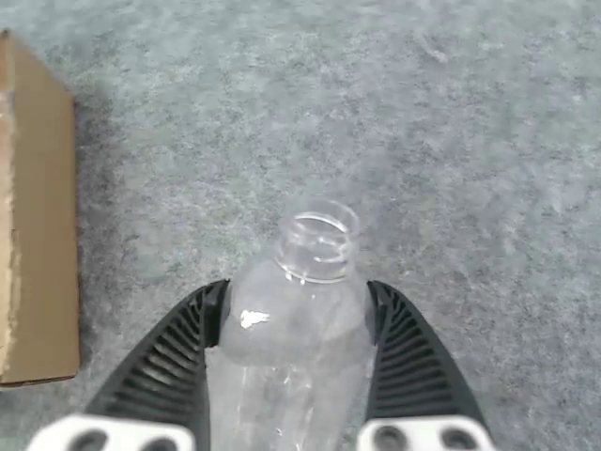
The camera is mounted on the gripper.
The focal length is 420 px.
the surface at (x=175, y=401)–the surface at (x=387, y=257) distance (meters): 0.144
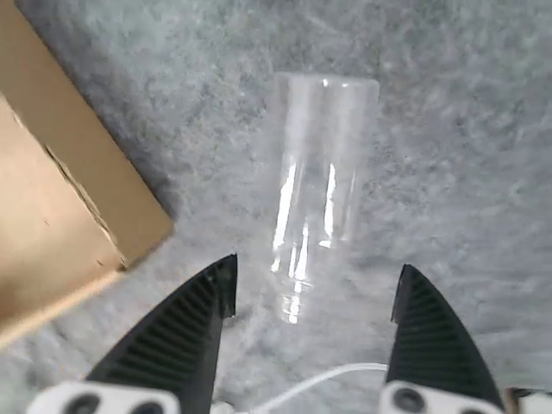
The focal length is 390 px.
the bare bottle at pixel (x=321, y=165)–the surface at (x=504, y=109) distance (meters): 0.081
